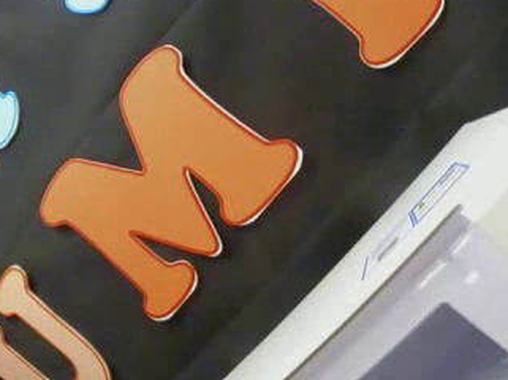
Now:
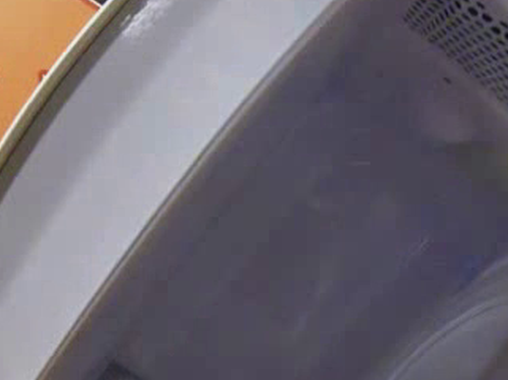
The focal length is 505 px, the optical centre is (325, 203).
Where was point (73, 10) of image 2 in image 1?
[213, 122]
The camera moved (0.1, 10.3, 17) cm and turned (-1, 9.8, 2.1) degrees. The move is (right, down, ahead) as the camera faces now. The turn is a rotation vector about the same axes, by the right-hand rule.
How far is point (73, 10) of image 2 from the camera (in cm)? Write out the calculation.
Match in image 1: (213, 122)
Lens distortion: too large to triangulate
Estimated depth ≈ 48.5 cm
